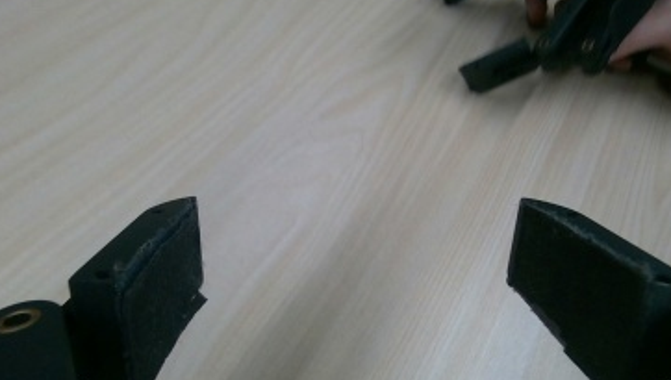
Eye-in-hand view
Between point 101,21 and point 382,293, the object deeper in the scene is point 101,21.
Between point 553,360 and point 369,86, the one lying at greater depth is point 369,86.
Point 314,280 is at a depth of 7.4 inches.
Point 349,178 lies at roughly 8.7 inches from the camera.
Looking through the camera, point 84,130 is about 8.2 inches away.
Measured in 3D, the distance from point 101,21 to point 369,86 is 6.9 inches.
In the real scene, point 382,293 and point 349,178 are separated by 2.5 inches, point to point.
